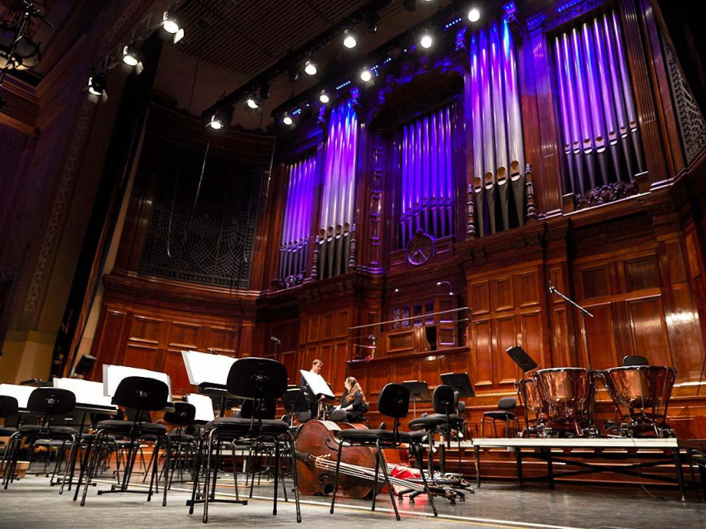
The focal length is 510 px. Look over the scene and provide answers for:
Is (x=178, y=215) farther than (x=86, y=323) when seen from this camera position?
Yes

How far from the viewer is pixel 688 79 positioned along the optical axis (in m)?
2.89

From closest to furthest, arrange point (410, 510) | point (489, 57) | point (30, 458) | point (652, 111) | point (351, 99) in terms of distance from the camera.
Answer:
1. point (410, 510)
2. point (30, 458)
3. point (652, 111)
4. point (489, 57)
5. point (351, 99)

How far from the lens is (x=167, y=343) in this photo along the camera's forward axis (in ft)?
36.6

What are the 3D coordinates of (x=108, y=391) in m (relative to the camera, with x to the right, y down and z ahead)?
(-2.11, 1.10, 4.50)

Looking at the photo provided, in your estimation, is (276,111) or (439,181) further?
(276,111)

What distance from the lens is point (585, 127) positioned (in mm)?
8027

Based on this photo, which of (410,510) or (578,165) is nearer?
(410,510)

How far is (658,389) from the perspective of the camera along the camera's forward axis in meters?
4.82

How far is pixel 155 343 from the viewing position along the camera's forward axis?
1105cm

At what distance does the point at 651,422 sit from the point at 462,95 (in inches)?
293

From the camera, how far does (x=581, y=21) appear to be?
8.82 metres

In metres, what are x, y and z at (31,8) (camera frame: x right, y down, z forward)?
(-3.89, -3.10, 6.33)

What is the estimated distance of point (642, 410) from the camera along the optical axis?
4826 mm

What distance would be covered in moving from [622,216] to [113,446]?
7256mm

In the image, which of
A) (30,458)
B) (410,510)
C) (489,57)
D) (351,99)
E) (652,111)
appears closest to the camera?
(410,510)

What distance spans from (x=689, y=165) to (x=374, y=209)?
5740 millimetres

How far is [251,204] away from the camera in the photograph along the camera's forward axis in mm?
12739

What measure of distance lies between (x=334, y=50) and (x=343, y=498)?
408 inches

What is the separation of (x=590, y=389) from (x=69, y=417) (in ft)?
19.5

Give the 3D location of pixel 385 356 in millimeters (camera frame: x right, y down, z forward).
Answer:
(550, 1563, 8700)

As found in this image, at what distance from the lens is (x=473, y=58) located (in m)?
9.62

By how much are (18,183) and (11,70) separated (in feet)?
7.73
